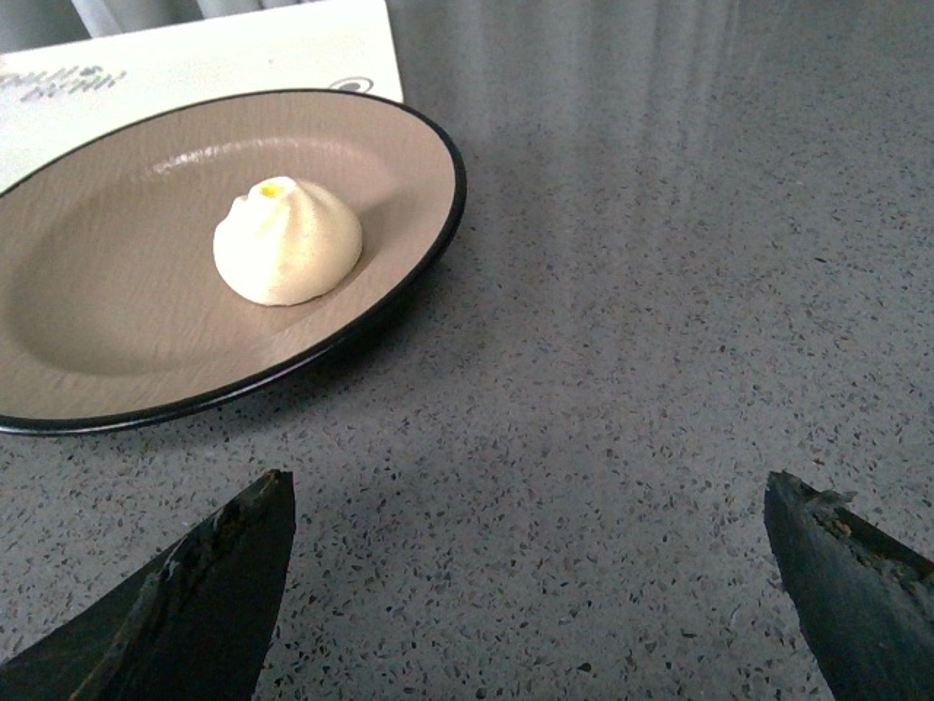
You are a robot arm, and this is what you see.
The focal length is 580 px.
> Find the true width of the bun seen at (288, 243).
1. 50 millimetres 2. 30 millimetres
1
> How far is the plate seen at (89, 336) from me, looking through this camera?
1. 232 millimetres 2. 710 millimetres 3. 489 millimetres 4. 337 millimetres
1
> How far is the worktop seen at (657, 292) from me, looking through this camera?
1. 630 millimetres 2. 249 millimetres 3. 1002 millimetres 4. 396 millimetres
2
